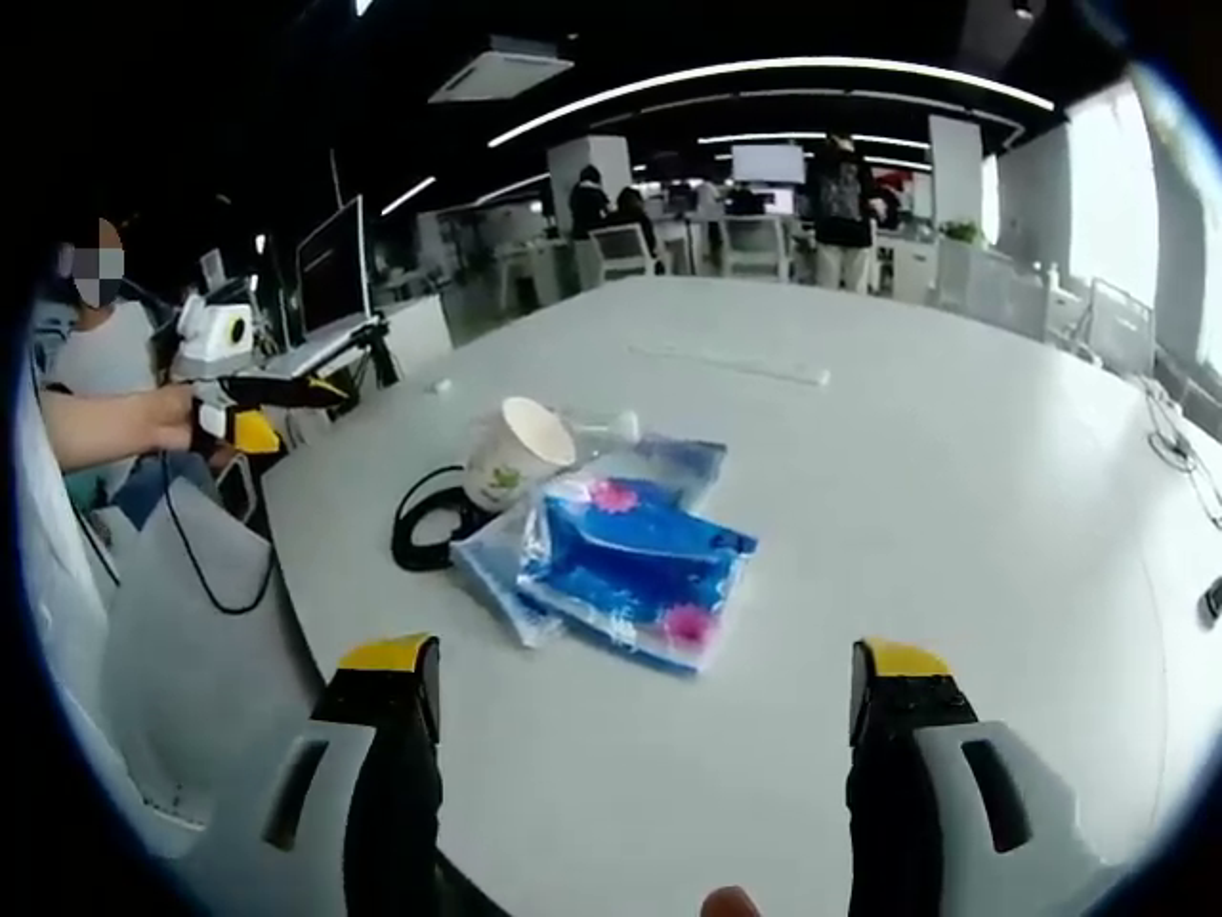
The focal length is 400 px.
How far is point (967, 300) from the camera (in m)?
1.284
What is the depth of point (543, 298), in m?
4.302
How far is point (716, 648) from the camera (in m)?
0.216
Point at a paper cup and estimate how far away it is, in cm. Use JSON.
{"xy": [524, 447], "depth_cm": 28.4}
